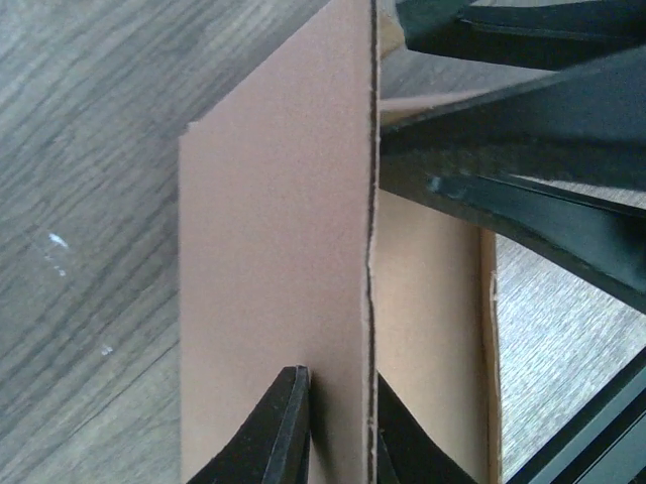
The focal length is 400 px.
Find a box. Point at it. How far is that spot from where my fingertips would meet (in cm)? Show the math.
Where the fingertips would meet: pixel (329, 389), depth: about 9.5 cm
Box: pixel (293, 279), depth: about 9.6 cm
Ahead = object depth - fingertip depth = 9.6 - 9.5 = 0.1 cm
Right of the fingertips: about -0.9 cm
Down from the fingertips: about -2.6 cm
Total distance = sqrt(ahead^2 + right^2 + down^2) = sqrt(0.1^2 + (-0.9)^2 + (-2.6)^2) = 2.8 cm
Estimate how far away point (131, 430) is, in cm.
20.7
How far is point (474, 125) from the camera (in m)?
0.064
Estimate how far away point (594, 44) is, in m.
0.096
